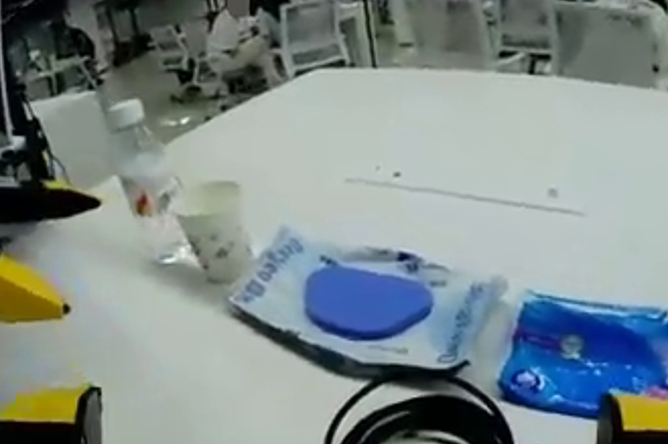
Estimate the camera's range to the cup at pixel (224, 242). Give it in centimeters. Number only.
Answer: 38.1
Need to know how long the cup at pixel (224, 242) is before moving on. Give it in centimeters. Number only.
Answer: 10.1
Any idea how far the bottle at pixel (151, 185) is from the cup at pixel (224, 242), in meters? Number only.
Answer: 0.100
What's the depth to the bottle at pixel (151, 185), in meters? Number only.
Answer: 0.398
